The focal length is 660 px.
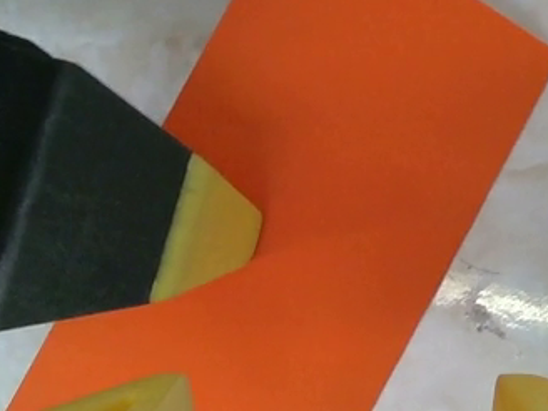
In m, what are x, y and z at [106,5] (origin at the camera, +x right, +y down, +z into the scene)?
(-0.077, -0.092, 0.305)

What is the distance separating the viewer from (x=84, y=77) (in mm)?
133

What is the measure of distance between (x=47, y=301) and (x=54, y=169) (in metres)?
0.03

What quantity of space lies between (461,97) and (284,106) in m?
0.05

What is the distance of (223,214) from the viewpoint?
0.507ft

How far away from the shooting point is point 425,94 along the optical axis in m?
0.17

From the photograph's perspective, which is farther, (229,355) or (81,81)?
(229,355)

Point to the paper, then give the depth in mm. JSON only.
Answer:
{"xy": [356, 169], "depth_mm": 172}

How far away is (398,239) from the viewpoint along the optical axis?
0.17m

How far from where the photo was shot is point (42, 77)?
5.22 inches

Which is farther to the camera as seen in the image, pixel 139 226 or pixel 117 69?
pixel 117 69

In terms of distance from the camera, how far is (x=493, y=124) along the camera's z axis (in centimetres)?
17.2

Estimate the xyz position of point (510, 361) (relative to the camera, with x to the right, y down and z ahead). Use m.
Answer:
(0.067, 0.044, 0.184)

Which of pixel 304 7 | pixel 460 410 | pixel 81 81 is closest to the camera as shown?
pixel 81 81

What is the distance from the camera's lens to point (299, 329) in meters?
0.18

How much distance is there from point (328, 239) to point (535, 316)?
64 mm

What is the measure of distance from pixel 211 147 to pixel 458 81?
68mm

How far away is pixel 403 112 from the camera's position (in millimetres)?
170
